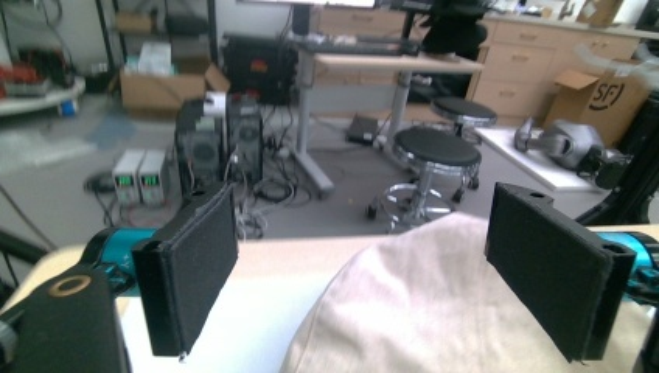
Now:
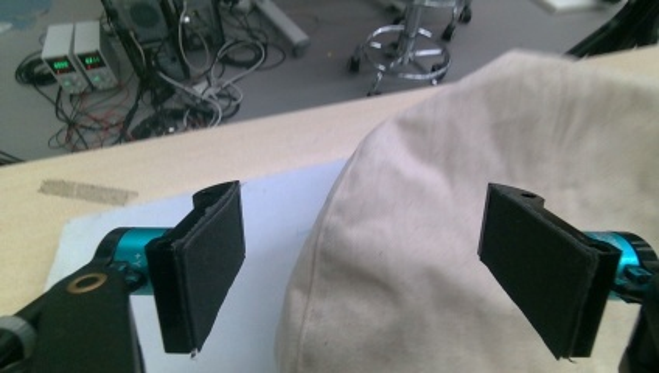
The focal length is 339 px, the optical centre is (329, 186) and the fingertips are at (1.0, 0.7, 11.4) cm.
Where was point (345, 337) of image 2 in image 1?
out of view
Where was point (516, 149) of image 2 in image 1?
[455, 274]
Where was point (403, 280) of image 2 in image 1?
[366, 342]
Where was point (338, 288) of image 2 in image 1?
[324, 344]
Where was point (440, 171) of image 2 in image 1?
[403, 282]
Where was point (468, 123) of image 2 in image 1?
[423, 253]
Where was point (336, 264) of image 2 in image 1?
[326, 327]
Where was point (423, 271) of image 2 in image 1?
[381, 339]
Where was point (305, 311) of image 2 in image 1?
[300, 358]
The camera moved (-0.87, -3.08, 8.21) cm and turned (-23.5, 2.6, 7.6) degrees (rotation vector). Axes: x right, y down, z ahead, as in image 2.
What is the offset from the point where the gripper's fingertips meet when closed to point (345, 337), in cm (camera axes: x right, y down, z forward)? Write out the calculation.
Same point in image 1: out of view, so can't triangulate
Estimated depth ≈ 11.5 cm
Right of the camera = (x − centre x) × depth ÷ focal length = (345 − 329) × 11.5 ÷ 339 = 0.5 cm
Down from the camera = (y − centre y) × depth ÷ focal length = (337 − 186) × 11.5 ÷ 339 = 5.1 cm
Offset = (right, down, depth) − fingertips = (0.5, 5.1, 11.5) − (1.0, 0.7, 11.4) = (-0.5, 4.4, 0.1) cm
Between the fingers? no
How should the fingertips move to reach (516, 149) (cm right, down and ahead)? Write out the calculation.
Same point in image 1: (455, 274)
Lens distortion: small
Without the rotation = (455, 274) rotated by (23.5, -2.6, -7.6) degrees = (437, 117)
Disparity in x = 437 − 516 = -79 px
Pixels from centre = 437 − 329 = 108 px
Depth = (focal length × move right − pixels from centre × move ahead) ÷ disparity = (339 × (-0.87) − 108 × 8.21) ÷ (-79) = (-294.93 − 886.68) ÷ (-79) = -1181.61 ÷ (-79) = 15.0 cm
Right of the camera = (x − centre x) × depth ÷ focal length = (516 − 329) × 15.0 ÷ 339 = 8.3 cm
Down from the camera = (y − centre y) × depth ÷ focal length = (149 − 186) × 15.0 ÷ 339 = -1.6 cm
Offset = (right, down, depth) − fingertips = (8.3, -1.6, 15.0) − (1.0, 0.7, 11.4) = (7.3, -2.3, 3.6) cm
Between the fingers? no
